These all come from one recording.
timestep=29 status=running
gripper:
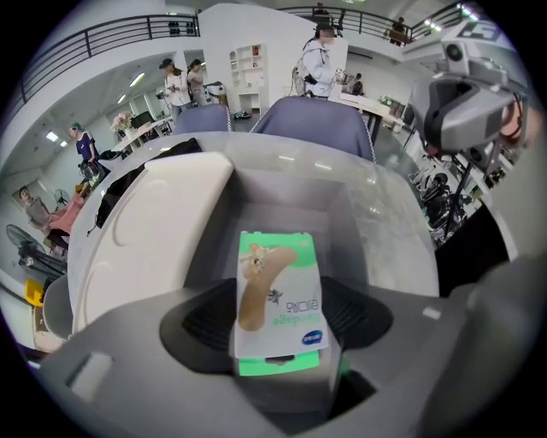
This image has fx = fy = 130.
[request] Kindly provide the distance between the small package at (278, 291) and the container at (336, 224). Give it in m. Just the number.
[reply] 0.091
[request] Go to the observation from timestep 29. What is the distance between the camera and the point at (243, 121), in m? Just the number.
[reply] 2.513
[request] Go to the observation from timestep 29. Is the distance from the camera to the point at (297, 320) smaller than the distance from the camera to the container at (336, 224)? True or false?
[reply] true
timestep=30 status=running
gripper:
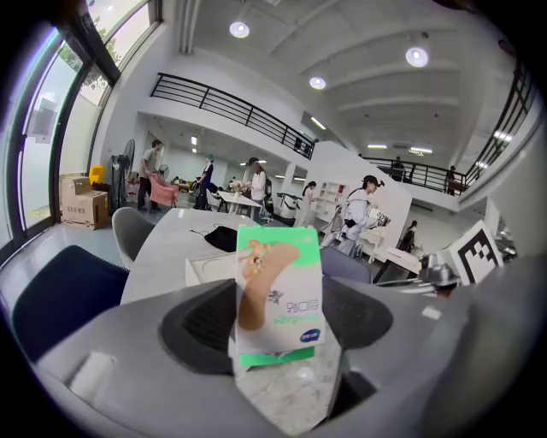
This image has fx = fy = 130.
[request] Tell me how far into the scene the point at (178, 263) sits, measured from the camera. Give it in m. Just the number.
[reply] 0.333
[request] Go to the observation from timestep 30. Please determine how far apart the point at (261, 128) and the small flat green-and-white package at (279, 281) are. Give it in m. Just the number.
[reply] 4.631
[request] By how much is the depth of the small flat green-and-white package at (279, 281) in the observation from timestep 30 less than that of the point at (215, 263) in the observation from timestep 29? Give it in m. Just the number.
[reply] 0.027
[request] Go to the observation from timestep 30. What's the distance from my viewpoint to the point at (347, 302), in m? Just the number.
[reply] 0.060
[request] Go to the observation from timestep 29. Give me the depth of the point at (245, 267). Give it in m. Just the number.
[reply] 0.093
